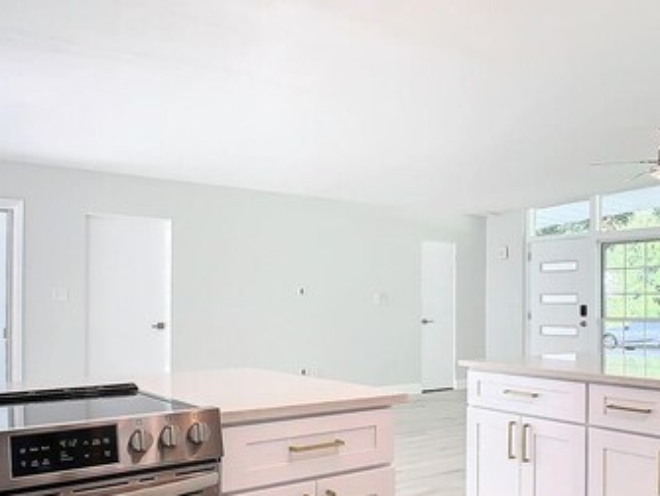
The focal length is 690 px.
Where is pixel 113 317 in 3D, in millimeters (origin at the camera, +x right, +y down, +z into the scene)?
(-2009, 665, 6408)

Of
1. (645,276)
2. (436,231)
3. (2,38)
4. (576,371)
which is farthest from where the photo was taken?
(436,231)

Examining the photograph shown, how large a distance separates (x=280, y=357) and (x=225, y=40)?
14.9 ft

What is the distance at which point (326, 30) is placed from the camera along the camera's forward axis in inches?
129

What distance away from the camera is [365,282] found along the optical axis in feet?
26.8

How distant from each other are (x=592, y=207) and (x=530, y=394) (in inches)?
220

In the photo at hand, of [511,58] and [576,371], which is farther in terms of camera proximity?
[511,58]

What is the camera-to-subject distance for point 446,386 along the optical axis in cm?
898

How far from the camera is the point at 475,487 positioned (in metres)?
3.11

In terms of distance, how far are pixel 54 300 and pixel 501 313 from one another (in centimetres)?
551

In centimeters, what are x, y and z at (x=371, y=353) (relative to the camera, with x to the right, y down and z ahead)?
(50, 128, 815)

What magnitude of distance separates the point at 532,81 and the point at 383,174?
2.54 meters

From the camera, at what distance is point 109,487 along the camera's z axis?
1502 millimetres

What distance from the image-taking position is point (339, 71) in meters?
3.82

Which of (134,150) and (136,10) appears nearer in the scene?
(136,10)

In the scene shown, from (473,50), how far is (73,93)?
230 centimetres

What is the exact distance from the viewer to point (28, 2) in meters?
2.99

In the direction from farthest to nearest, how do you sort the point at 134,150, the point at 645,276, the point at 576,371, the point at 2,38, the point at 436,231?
the point at 436,231, the point at 645,276, the point at 134,150, the point at 2,38, the point at 576,371

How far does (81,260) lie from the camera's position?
20.4 ft

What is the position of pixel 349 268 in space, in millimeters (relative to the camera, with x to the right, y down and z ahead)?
(237, 260, 8046)

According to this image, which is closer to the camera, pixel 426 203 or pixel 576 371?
pixel 576 371

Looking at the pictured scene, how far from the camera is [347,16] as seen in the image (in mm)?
3146

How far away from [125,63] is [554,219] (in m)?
6.07
